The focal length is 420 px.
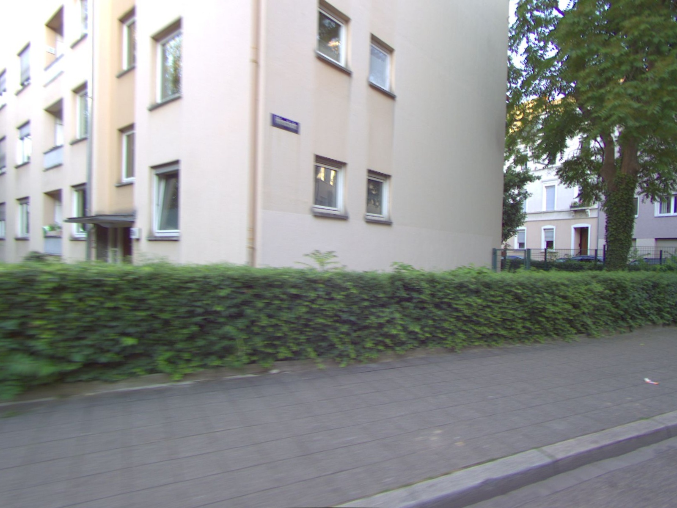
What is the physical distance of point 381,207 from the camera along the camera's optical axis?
9.65 meters

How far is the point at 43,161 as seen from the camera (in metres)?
14.3

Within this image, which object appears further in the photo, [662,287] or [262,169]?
[662,287]

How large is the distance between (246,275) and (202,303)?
56cm

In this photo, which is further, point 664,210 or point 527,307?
point 664,210

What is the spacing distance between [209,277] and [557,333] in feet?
19.0

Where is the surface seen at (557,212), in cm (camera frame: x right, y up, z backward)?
(1807, 329, -3448)

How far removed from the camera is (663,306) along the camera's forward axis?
8771mm

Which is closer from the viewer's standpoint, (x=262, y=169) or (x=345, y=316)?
(x=345, y=316)

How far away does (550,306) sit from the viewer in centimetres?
705

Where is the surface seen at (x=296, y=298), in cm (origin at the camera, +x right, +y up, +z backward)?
(-50, -51, -494)

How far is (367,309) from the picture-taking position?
17.7 ft

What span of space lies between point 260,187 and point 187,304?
9.28 feet

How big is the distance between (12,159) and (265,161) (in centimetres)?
1583

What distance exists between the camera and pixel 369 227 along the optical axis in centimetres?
909

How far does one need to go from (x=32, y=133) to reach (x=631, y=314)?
18926 millimetres

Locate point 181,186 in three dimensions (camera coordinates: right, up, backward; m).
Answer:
(-3.12, 1.27, -8.26)

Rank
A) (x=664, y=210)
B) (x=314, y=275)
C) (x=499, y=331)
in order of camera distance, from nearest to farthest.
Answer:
(x=314, y=275), (x=499, y=331), (x=664, y=210)

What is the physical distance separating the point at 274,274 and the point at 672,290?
8691mm

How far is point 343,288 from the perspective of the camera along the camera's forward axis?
17.3 feet

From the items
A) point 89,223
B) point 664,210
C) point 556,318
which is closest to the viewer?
point 556,318

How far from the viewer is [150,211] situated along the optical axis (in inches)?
368

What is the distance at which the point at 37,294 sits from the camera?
374 centimetres
